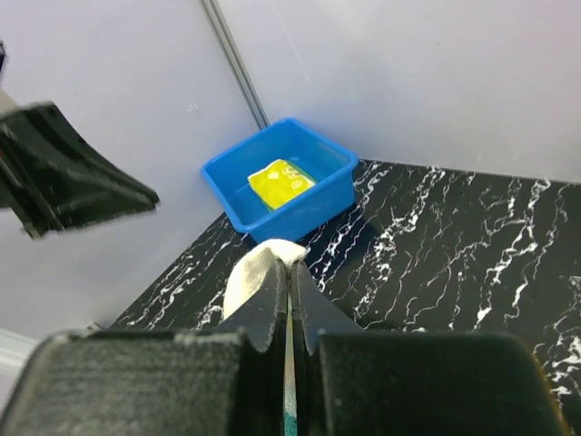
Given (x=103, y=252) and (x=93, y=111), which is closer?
(x=93, y=111)

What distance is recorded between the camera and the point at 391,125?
0.851 meters

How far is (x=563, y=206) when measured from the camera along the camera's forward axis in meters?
0.649

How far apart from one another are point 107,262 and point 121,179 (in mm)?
663

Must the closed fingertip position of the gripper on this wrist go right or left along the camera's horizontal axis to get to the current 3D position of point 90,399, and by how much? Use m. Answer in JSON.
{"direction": "left", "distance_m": 0.016}

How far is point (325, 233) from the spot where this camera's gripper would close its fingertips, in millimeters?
675

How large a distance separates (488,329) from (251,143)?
2.477 ft

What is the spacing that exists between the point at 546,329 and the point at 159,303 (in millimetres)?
768

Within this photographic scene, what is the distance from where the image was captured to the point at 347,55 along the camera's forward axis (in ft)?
2.572

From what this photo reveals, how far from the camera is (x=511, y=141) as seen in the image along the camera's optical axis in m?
0.701

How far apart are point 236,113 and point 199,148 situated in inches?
6.40

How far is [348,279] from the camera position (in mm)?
705

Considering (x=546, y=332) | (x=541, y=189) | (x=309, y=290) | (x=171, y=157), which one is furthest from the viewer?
(x=171, y=157)

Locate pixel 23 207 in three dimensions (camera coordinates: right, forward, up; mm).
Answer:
(-225, 292, 12)

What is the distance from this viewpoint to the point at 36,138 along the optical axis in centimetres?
28.0

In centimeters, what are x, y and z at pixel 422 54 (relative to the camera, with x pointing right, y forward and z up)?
(24.9, 68.5, 32.4)

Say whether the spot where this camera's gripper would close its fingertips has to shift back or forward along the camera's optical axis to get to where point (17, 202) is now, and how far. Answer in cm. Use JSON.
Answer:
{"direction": "forward", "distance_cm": 13.9}

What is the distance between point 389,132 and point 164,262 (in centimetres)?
68.9

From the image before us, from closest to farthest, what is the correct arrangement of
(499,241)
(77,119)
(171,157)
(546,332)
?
(546,332) → (499,241) → (77,119) → (171,157)

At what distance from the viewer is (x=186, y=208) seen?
1002mm

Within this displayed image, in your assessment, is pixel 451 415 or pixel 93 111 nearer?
pixel 451 415

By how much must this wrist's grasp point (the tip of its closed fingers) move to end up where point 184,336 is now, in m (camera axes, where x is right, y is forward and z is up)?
(-0.009, -0.115, 0.008)

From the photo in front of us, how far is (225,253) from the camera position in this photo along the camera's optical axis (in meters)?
0.895

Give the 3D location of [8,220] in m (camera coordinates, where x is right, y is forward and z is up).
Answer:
(-0.576, 0.709, 0.003)

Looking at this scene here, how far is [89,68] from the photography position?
75.3cm

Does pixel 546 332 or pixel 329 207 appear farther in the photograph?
pixel 329 207

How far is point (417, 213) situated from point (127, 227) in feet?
2.290
